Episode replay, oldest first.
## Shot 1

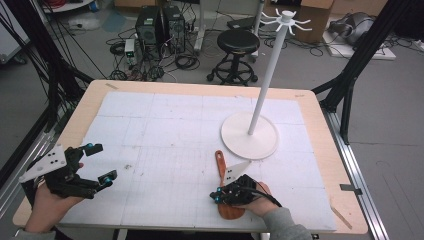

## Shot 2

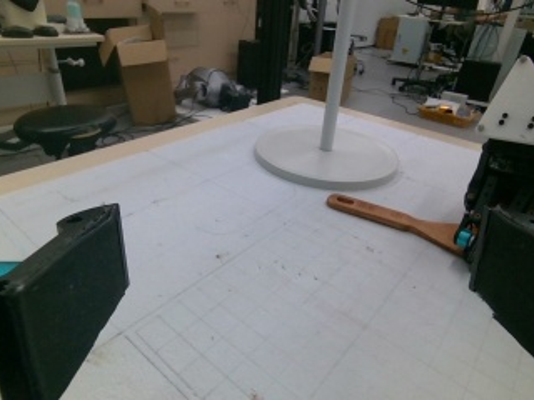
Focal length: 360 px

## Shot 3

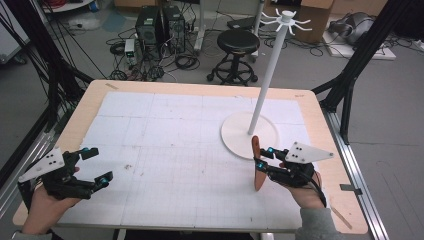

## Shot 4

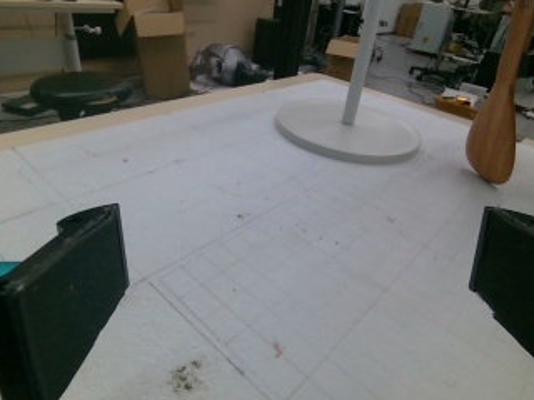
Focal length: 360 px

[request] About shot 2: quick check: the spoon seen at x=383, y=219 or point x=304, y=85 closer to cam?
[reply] spoon seen at x=383, y=219
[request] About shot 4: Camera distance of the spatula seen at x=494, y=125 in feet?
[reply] 1.3
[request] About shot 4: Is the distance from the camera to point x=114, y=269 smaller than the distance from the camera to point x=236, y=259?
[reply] Yep
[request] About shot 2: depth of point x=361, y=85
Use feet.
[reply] 12.2
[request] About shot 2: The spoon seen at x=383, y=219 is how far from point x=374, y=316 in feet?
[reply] 0.4
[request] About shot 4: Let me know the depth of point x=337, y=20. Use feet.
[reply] 10.9
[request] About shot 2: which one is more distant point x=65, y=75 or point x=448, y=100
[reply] point x=448, y=100
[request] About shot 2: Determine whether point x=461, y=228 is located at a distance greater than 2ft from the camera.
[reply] Nope
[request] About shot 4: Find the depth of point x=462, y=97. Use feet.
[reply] 9.2
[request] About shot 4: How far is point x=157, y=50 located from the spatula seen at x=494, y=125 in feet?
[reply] 7.0
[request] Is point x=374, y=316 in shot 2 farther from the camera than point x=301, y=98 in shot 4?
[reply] Nope
